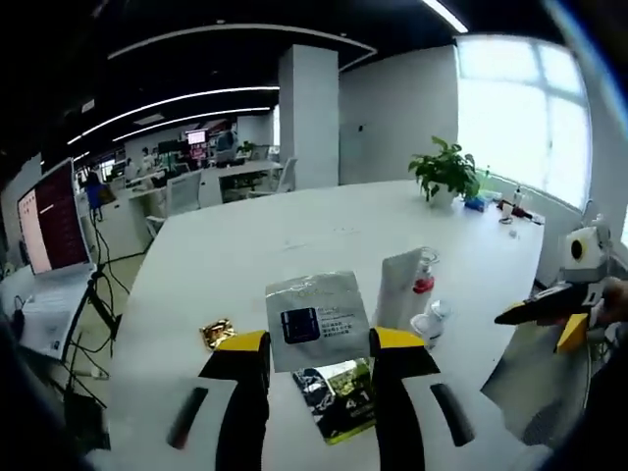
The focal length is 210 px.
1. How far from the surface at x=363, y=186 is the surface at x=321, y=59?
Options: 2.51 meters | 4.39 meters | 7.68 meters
2.51 meters
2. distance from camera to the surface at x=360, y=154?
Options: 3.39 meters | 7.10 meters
3.39 meters
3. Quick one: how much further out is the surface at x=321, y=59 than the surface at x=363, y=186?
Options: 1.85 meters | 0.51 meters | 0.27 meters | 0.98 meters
0.98 meters
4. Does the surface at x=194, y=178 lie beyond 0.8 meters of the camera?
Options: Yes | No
Yes
